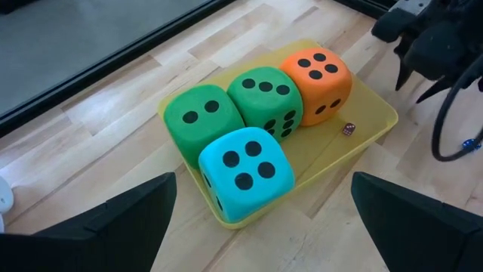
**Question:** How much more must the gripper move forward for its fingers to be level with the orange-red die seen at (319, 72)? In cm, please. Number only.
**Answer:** 22.6

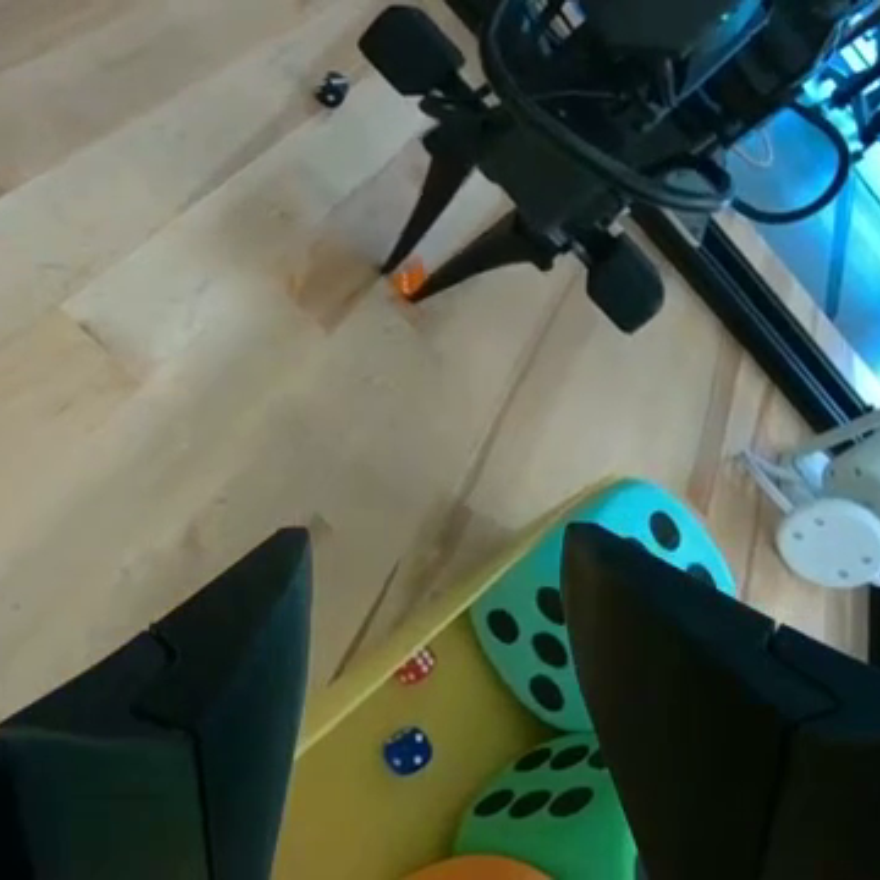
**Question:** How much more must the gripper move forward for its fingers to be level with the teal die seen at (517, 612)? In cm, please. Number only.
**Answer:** 19.1

